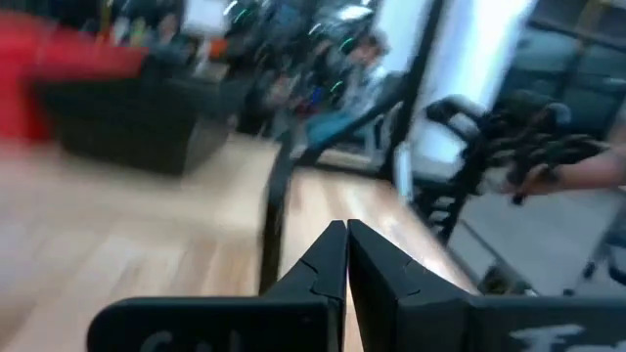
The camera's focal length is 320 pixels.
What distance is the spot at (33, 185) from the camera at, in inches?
About 7.1 in

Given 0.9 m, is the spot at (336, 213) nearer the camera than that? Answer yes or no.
Yes

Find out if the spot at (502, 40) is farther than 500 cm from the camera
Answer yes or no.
No

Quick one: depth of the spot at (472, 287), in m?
About 0.456 m

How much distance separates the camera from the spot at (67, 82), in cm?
About 20.1 cm

